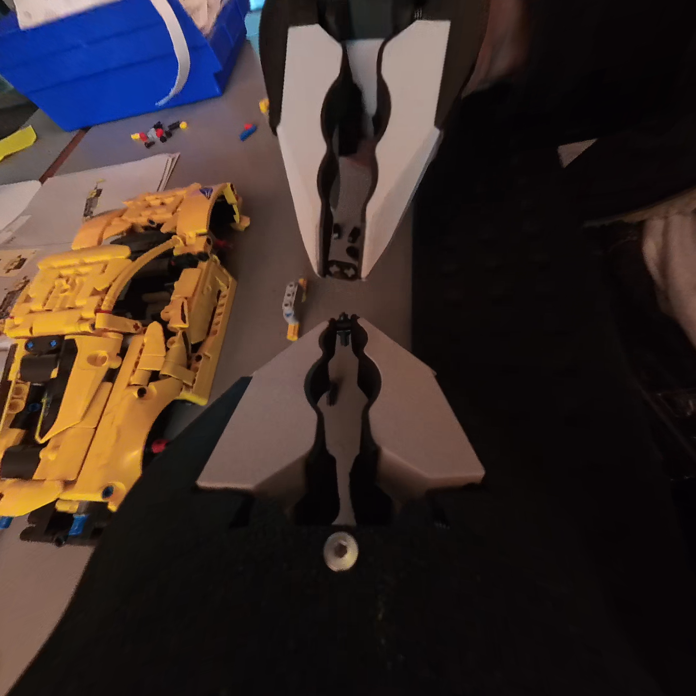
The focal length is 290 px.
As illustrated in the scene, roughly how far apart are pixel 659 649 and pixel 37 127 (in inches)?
33.55

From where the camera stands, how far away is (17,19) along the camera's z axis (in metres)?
0.389

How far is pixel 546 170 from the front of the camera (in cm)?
19.3

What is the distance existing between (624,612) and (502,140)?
0.271m

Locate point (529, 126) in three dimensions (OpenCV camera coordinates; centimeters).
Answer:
(13.1, -16.0, 21.1)

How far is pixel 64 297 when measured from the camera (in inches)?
6.61

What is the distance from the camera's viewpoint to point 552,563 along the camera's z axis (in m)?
0.052

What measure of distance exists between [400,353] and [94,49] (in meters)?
0.535

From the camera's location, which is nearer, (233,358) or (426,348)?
(426,348)

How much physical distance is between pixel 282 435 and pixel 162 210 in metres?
0.243

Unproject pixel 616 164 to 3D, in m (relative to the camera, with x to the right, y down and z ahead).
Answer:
(0.182, -0.125, 0.198)

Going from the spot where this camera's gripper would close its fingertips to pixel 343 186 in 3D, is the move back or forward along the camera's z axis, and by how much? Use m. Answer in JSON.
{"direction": "forward", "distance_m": 0.116}

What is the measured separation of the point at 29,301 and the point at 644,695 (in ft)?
0.924

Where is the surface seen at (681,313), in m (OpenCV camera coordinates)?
(0.195, -0.020, 0.171)

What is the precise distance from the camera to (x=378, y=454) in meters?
0.071

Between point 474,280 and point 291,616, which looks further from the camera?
point 474,280

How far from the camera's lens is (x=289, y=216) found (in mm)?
264

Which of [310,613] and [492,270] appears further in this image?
[492,270]

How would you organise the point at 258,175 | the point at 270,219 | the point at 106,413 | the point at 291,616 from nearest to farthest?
the point at 291,616, the point at 106,413, the point at 270,219, the point at 258,175

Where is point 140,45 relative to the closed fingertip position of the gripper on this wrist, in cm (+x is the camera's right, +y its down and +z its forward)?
(-24.2, -33.7, 18.7)

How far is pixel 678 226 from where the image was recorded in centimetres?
18.9

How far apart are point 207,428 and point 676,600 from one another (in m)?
0.164

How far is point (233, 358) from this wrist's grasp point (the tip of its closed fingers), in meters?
0.103

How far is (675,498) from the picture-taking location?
15.6 centimetres

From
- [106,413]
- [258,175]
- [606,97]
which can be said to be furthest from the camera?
[258,175]

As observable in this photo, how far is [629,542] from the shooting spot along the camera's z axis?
0.108 meters

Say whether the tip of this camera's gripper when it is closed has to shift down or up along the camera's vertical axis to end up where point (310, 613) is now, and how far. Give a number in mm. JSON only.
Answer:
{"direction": "down", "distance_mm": 53}
